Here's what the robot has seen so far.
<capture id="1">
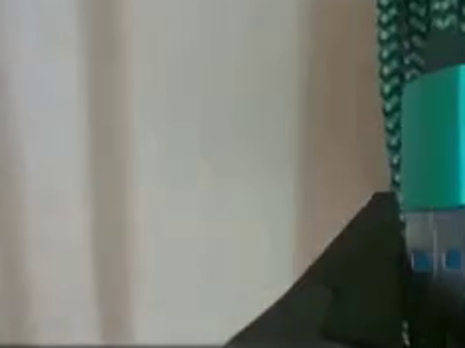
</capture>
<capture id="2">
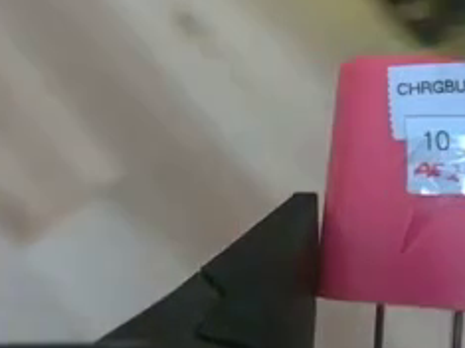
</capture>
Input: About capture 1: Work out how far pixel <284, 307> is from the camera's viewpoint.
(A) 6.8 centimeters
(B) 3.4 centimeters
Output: (A)
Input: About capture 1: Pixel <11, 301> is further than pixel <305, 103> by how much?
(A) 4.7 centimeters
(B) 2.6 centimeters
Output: (A)
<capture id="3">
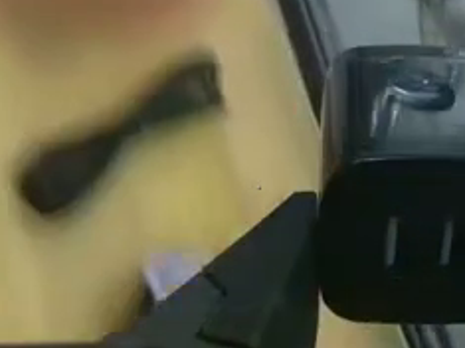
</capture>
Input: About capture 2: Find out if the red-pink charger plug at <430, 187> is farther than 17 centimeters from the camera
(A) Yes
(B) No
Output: (B)
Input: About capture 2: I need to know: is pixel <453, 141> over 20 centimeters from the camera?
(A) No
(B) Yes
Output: (A)
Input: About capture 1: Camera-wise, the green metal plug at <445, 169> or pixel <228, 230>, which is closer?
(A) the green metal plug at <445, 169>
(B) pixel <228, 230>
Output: (A)
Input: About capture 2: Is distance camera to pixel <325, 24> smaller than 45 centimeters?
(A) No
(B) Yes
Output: (B)
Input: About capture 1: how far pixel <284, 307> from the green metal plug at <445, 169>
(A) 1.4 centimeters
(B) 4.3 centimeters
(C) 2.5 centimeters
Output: (C)
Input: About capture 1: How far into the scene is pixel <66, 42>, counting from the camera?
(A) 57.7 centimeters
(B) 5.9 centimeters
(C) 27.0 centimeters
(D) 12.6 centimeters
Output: (D)
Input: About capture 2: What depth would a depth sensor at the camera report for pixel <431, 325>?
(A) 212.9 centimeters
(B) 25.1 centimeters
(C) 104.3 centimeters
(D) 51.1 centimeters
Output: (B)
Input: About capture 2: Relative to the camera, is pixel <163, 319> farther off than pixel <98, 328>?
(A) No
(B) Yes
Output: (A)
